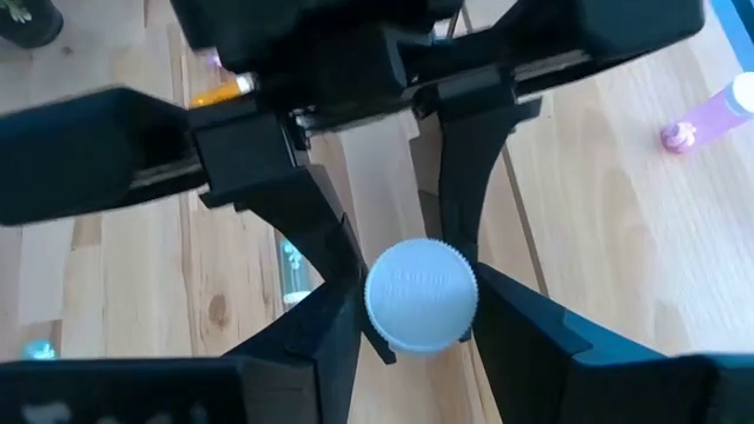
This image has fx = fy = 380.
Find the displacement vector from the gripper fingertips to the pink bottle, in centimetres, with components along the camera axes, x right, y down, z forward.
(19.2, -7.8, 11.7)
